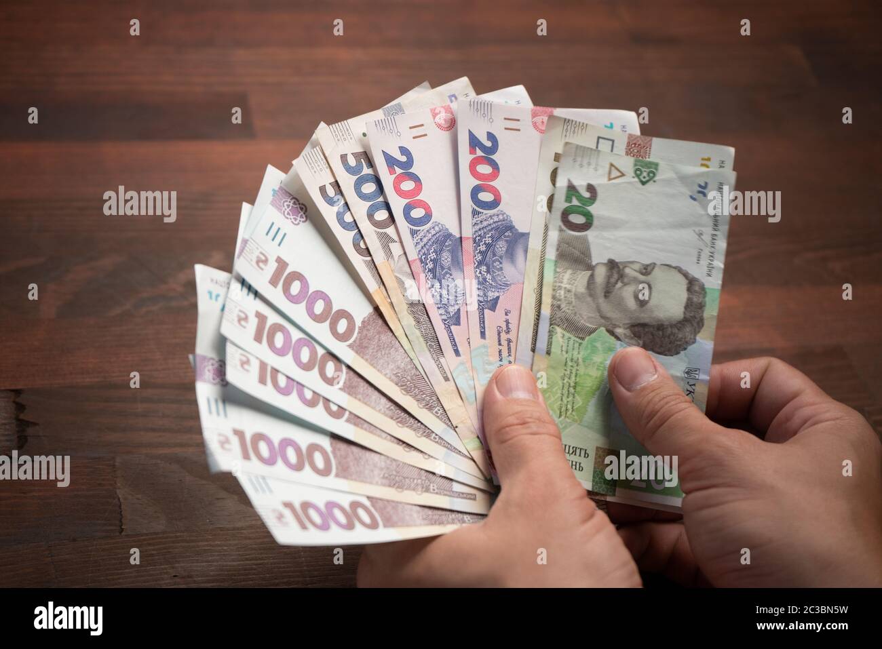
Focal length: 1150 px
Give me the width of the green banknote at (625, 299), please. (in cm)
6.7 cm

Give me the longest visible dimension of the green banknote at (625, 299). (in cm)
13.1 cm

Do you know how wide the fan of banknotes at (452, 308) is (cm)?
22.7 cm

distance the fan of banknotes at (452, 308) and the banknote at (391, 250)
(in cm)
3.2 cm

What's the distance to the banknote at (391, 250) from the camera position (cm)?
44.0 cm

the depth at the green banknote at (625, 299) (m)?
0.443 m

